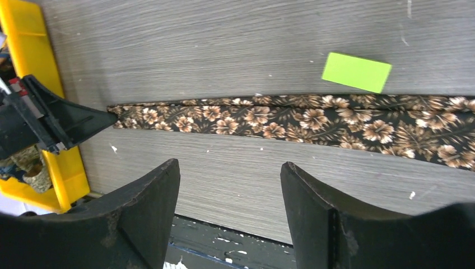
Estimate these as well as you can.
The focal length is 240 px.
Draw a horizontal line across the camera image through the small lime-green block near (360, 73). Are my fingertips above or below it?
Below.
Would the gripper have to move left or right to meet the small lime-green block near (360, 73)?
Right.
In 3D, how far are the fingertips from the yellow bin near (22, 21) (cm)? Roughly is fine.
43 centimeters.
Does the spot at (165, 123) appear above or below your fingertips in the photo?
Above.
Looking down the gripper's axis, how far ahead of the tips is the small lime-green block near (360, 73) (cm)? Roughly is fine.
9 centimeters.
